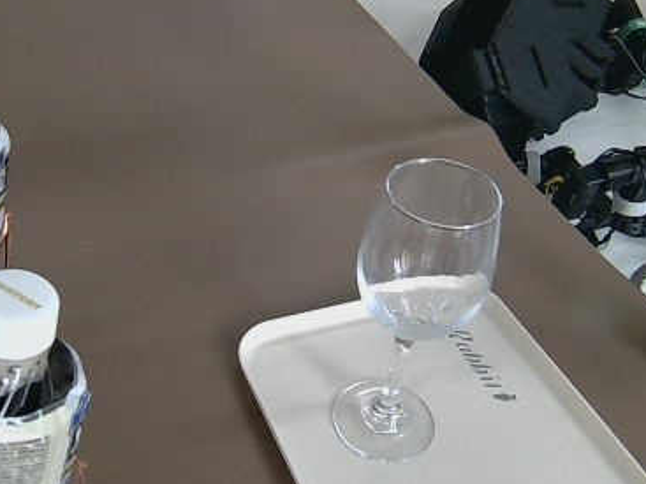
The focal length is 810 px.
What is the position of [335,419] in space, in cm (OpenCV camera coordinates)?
(0.8, 12.3, 56.1)

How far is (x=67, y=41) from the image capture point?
0.943 meters

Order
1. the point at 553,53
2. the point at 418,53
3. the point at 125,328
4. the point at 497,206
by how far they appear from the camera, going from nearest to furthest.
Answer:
1. the point at 497,206
2. the point at 125,328
3. the point at 553,53
4. the point at 418,53

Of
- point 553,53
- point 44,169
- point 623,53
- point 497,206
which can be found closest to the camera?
point 497,206

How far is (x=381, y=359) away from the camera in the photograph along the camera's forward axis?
2.008ft

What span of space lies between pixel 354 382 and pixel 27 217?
0.322m

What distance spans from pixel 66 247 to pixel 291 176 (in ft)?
0.745

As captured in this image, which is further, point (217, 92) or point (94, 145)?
point (217, 92)

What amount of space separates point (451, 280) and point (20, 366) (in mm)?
235

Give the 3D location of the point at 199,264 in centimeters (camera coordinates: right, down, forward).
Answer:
(-10.3, 1.9, 67.2)

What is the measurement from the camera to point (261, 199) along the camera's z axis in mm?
750

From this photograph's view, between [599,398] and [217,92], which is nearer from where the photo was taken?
[599,398]

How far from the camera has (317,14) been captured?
1.068 m

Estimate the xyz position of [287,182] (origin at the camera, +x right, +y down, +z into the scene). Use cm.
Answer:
(-3.4, -5.7, 77.4)

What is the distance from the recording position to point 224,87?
0.898 metres

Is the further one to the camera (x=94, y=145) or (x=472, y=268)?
(x=94, y=145)

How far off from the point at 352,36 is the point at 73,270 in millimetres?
533

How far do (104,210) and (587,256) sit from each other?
0.428 metres

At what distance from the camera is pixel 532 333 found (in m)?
0.652

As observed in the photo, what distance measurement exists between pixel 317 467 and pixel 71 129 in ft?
1.489

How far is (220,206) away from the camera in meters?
0.734

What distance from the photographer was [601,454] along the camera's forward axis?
0.568 meters

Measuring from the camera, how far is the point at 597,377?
2.044 feet
